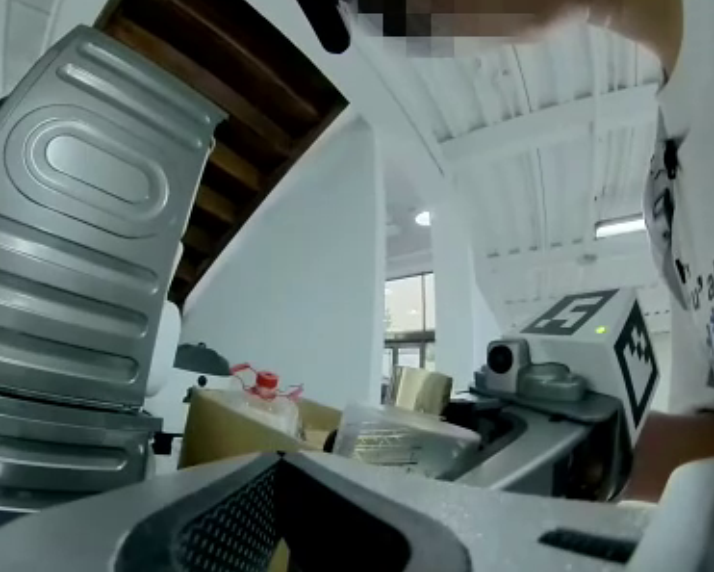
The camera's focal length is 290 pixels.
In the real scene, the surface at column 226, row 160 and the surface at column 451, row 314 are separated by 167 cm, point to point.
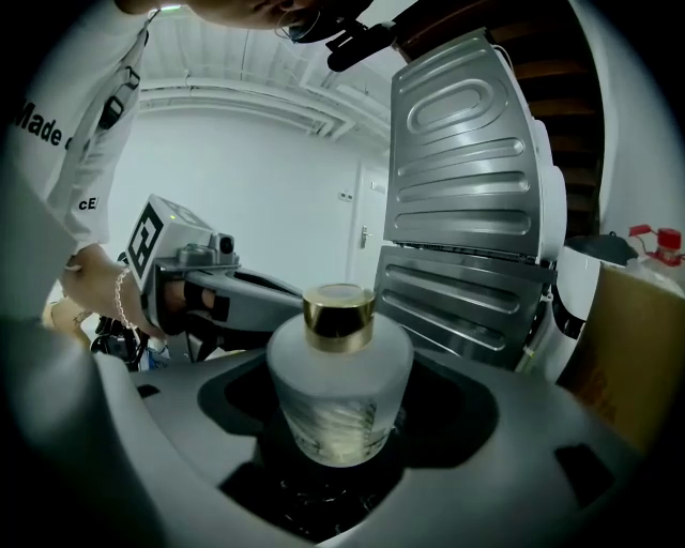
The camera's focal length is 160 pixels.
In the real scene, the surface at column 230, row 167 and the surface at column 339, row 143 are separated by 141 cm, point to point.
